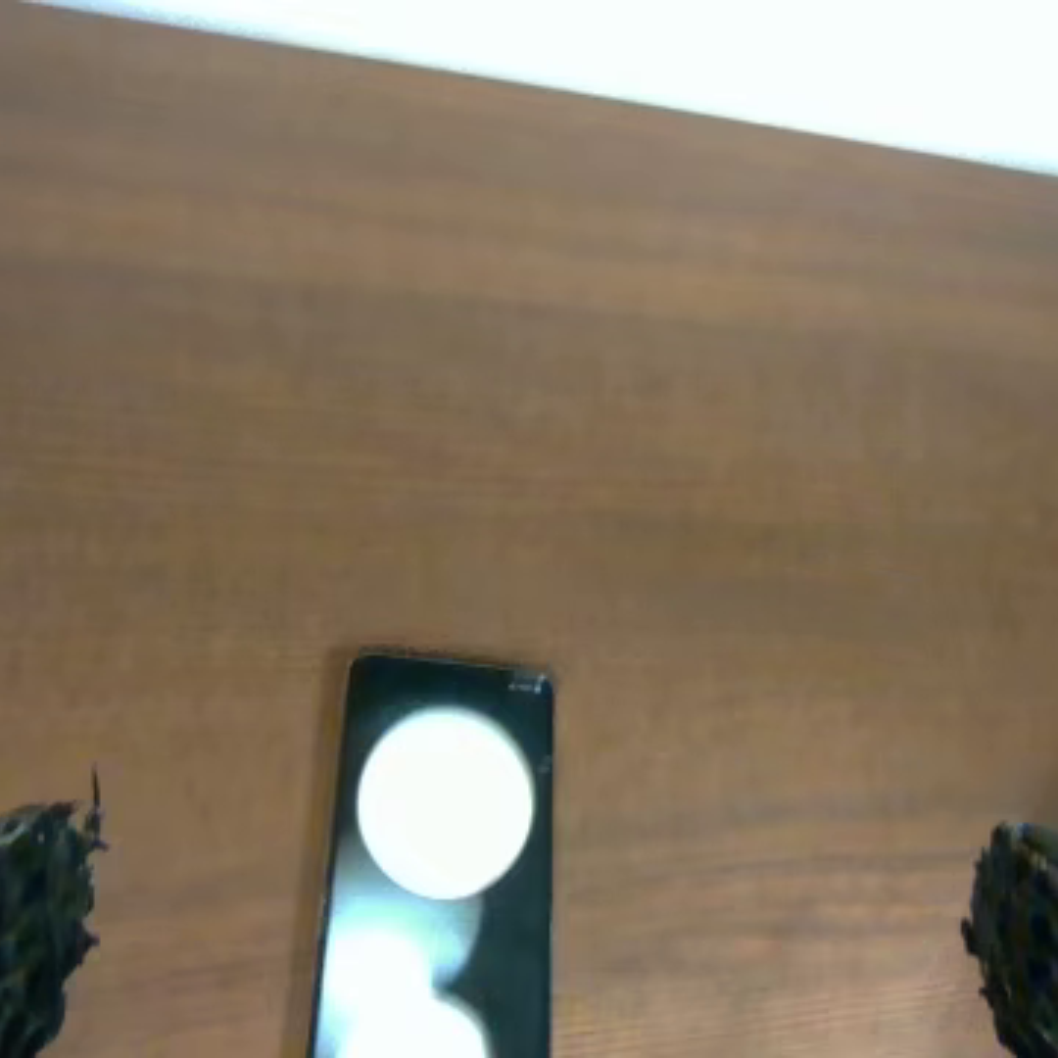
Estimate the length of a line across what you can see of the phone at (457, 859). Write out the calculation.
True size ≈ 6.9 cm
Opposite edges: (329, 854), (549, 863)
Size in the image = √((549 − 329)² + (863 − 854)²) = 220 px
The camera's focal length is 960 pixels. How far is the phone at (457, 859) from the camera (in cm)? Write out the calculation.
Distance = focal length × true size / size in the image = 960 × 6.9 / 220 = 30.1 cm
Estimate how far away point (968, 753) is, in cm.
37.7
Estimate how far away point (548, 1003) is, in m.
0.29
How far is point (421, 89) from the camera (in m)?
0.47
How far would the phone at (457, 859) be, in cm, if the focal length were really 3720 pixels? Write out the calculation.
Distance = focal length × true size / size in the image = 3720 × 6.9 / 220 = 116.7 cm
